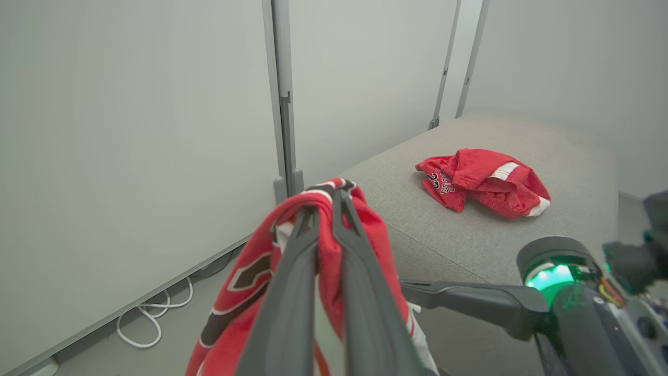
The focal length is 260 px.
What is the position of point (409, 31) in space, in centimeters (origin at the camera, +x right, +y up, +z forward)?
(30.3, 60.2, 101.6)

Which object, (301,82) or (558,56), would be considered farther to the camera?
(558,56)

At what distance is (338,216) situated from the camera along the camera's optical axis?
8.0 cm

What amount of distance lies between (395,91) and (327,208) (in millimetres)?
1140

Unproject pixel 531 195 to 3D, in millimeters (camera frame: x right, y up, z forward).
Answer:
(341, -26, 433)

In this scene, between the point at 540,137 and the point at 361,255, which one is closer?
the point at 361,255

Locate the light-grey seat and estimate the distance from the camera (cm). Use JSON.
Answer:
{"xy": [470, 234], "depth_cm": 43.0}

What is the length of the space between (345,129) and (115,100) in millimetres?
694

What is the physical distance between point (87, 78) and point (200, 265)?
20.86 inches

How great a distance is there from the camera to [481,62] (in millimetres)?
1173

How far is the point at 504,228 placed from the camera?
1.418ft

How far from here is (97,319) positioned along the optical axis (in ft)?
1.857

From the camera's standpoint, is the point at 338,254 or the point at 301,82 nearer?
the point at 338,254

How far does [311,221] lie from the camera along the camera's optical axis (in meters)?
0.084

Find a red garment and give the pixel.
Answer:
[246,271]

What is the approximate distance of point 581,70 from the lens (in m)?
0.937

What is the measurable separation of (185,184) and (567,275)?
692 millimetres

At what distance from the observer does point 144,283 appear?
2.047 ft

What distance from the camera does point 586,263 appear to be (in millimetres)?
142
